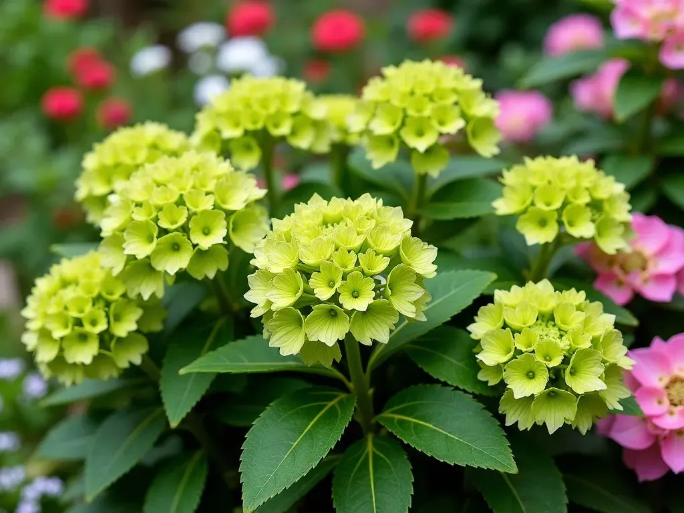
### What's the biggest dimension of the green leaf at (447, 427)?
Roughly 10.1cm at its longest.

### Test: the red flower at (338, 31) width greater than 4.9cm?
yep

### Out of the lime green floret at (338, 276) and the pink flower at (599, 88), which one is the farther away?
I'd go with the pink flower.

